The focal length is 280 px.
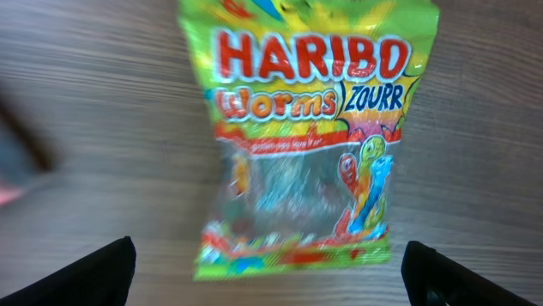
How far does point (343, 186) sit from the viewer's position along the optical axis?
0.560 ft

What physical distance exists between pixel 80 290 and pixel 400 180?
0.201m

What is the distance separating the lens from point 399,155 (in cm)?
20.1

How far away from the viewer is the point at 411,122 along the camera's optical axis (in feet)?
0.638

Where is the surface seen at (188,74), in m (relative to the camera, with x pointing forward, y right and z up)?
(0.164, -0.049, 0.047)

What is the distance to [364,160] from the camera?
6.61 inches

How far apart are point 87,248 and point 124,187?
0.055m

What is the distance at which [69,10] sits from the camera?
0.477 ft

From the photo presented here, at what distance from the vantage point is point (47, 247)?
0.186 metres

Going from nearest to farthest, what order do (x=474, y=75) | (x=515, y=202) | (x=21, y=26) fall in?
(x=21, y=26), (x=474, y=75), (x=515, y=202)

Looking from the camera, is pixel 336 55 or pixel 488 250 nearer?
pixel 336 55

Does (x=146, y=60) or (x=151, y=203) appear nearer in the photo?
(x=146, y=60)

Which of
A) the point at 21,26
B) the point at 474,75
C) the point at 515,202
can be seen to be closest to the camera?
the point at 21,26

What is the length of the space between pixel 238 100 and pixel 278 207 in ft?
0.225

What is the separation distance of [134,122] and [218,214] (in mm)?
76

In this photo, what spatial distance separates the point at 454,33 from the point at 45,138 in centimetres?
26.3

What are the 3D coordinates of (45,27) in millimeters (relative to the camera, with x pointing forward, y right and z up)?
(146, -121, 68)

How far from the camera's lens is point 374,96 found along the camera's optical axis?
157 millimetres

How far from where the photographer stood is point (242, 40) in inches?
5.37

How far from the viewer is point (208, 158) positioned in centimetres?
18.2

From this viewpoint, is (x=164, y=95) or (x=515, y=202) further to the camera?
(x=515, y=202)

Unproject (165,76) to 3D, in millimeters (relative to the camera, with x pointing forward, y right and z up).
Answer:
(163, -63, 45)

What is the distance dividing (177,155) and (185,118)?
2.5cm
